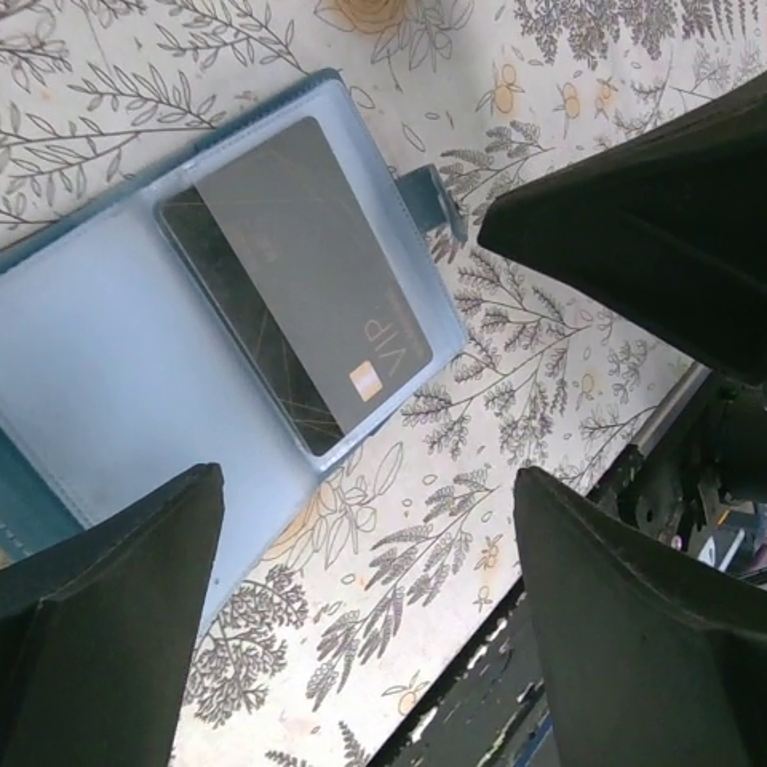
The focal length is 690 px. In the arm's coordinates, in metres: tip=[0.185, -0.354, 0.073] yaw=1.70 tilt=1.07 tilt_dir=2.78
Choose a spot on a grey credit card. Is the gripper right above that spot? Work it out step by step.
Grey credit card: at (269, 230)
Going straight down, the gripper lands at: (242, 459)
Offset right in the picture ≈ 0.004 m
Offset up in the picture ≈ 0.063 m
Picture right, in the arm's axes = (cos(yaw), sin(yaw)) = (cos(1.70), sin(1.70)) = (-0.129, 0.992)
Picture up, in the arm's axes = (-sin(yaw), cos(yaw)) = (-0.992, -0.129)
Move = offset right × picture right + offset up × picture up = 0.004 × (-0.129, 0.992) + 0.063 × (-0.992, -0.129) = (-0.063, -0.004) m
Goal = tip + move = (0.185, -0.354) + (-0.063, -0.004) = (0.122, -0.358) m
Length of the move = √((-0.063)² + (-0.004)²) = 0.063 m
Lined up (within 0.02 m)? 0.063 ≥ 0.02, so no
